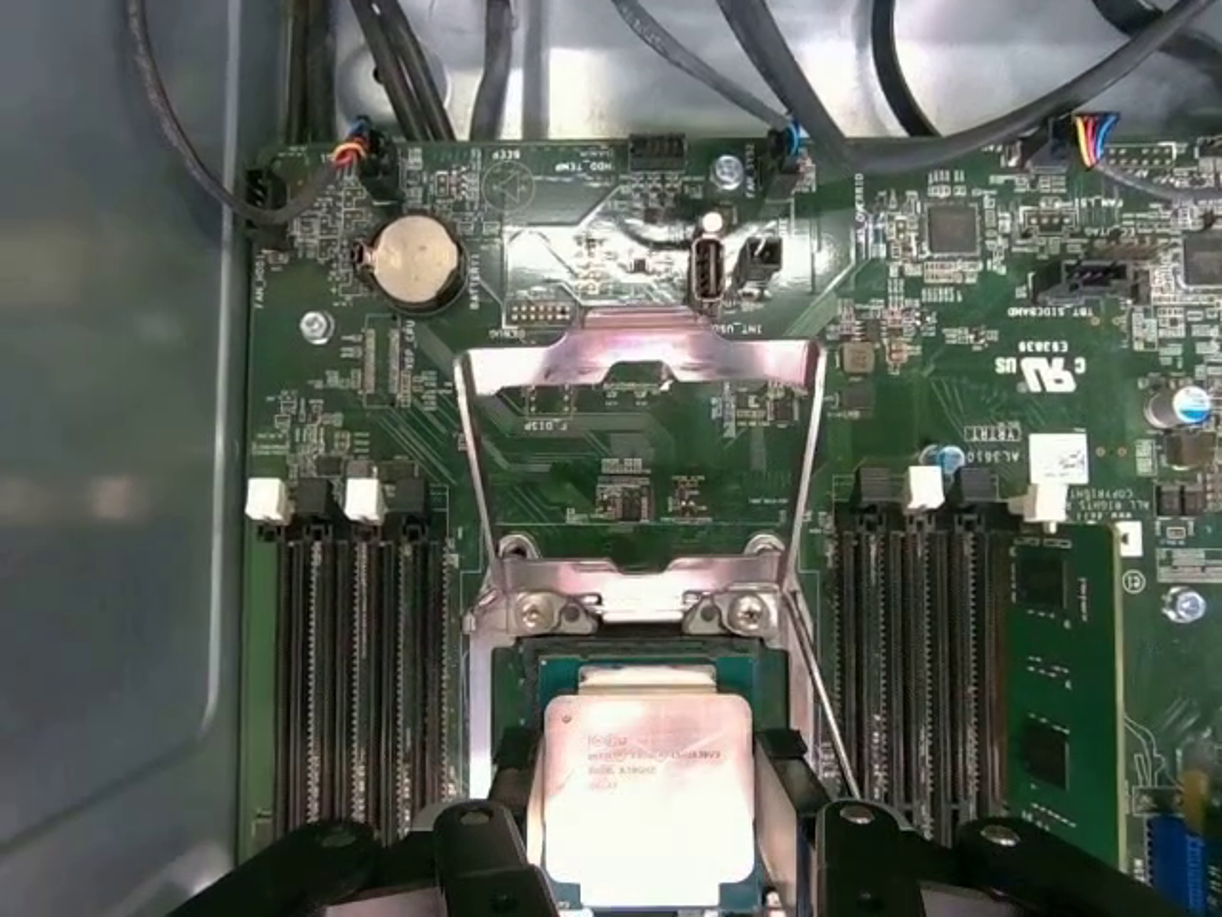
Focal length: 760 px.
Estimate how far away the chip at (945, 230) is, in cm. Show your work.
Physical size: about 1.2 cm
Endpoints: (927, 230), (978, 230)
Apparent size = 978 - 927 = 51 px
Distance from the camera = focal length * physical size / apparent size = 760 * 1.2 / 51 = 17.9 cm
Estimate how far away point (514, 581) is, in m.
0.166
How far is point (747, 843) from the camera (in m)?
0.156
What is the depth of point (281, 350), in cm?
17.4
